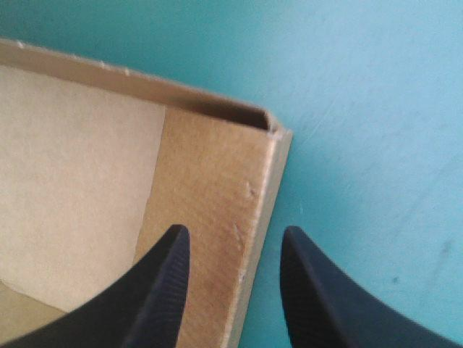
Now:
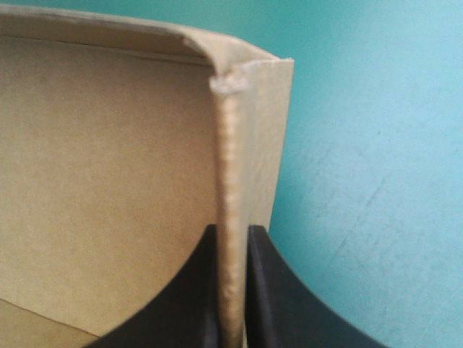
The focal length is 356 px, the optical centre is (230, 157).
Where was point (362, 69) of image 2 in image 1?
out of view
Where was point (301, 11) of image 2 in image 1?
out of view
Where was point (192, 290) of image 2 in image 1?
on the gripper
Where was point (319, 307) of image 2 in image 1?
on the gripper
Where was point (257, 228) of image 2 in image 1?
on the gripper
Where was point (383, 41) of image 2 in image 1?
out of view
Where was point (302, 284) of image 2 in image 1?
on the gripper
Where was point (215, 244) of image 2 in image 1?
on the gripper
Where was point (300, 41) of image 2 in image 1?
out of view
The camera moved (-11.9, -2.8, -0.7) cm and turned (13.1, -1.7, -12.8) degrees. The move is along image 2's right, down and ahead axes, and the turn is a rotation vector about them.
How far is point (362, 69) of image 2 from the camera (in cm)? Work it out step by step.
Same point in image 1: out of view, so can't triangulate
Estimated depth ~ 30.9 cm
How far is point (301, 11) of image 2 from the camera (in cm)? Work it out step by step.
Same point in image 1: out of view, so can't triangulate
Estimated depth ~ 33.7 cm
